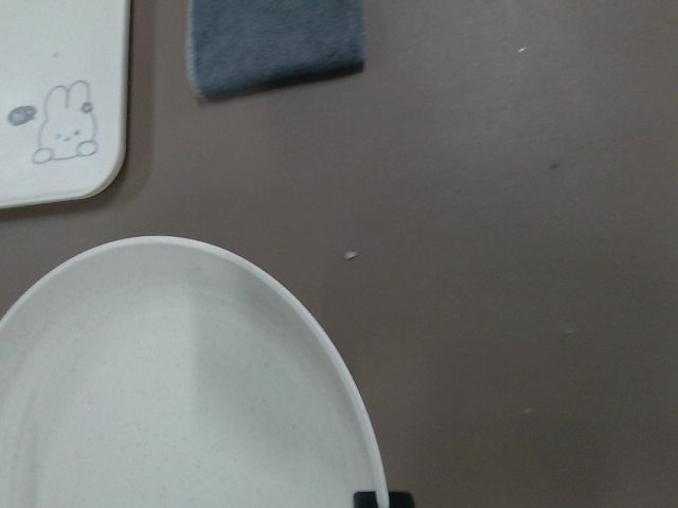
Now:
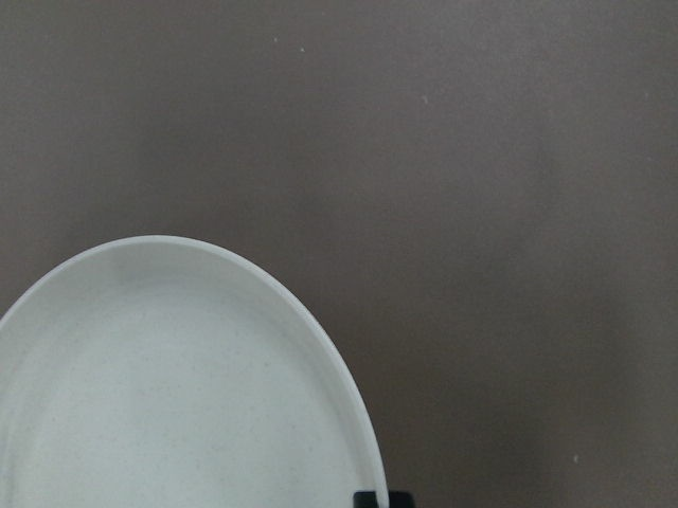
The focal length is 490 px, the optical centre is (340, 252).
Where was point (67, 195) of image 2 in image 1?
out of view
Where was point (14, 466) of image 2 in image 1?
out of view
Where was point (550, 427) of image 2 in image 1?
out of view
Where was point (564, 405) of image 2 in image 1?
out of view
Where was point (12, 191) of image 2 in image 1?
out of view
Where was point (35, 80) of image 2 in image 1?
out of view
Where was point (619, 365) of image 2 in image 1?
out of view
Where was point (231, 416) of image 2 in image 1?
out of view
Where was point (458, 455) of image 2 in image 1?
out of view
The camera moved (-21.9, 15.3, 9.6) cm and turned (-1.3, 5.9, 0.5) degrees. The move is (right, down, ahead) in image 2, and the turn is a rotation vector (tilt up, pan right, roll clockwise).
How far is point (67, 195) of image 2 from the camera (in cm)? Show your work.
Match in image 1: out of view, so can't triangulate
Depth ≈ 23.7 cm
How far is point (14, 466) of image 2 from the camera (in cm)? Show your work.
Match in image 1: out of view, so can't triangulate
Depth ≈ 21.6 cm
